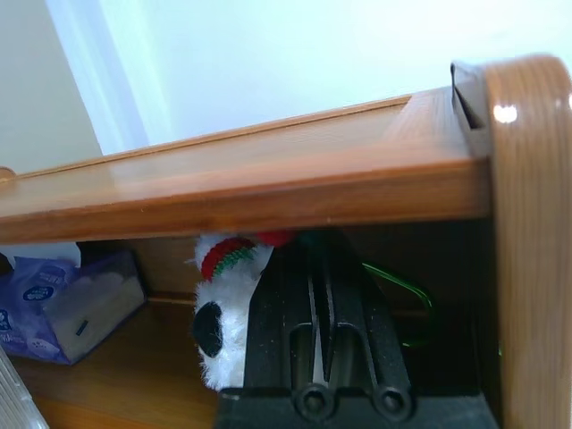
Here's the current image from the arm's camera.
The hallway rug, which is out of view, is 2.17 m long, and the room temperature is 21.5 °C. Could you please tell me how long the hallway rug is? The hallway rug is 2.17 m long.
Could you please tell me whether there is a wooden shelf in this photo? Yes, there is a wooden shelf in the photo.
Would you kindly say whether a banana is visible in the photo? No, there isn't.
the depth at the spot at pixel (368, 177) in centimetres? 7.2
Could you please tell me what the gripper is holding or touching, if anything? The gripper appears to be at a fluffy white item with red and green trim, though it's unclear whether it is gripping it.
